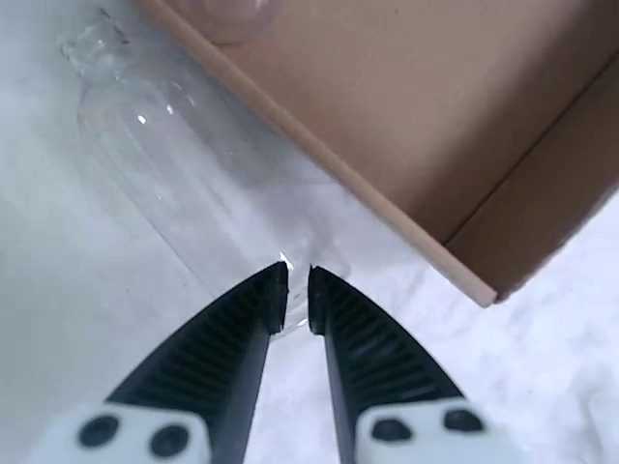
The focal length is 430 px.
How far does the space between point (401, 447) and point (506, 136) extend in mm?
135

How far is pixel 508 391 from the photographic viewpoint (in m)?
0.182

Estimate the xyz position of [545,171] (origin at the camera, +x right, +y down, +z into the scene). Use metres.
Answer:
(0.081, -0.022, 0.157)

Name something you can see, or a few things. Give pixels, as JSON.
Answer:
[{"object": "clear bottle", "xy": [164, 184]}]

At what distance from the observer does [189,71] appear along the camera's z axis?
0.532ft

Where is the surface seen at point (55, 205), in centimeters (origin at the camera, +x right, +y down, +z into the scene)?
(-10.0, -1.0, 16.7)

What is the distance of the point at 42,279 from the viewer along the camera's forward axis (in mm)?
170

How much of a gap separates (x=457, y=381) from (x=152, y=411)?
0.138 metres

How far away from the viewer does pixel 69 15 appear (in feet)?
0.522

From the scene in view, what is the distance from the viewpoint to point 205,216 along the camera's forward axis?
16.9cm

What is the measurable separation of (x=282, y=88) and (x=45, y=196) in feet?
0.324

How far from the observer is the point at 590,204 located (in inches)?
4.98

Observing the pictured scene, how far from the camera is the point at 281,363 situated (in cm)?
17.8

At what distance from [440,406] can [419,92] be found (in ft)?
0.400

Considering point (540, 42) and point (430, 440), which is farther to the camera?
point (540, 42)

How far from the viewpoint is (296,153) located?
16.7 cm

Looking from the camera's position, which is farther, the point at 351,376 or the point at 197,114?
the point at 197,114
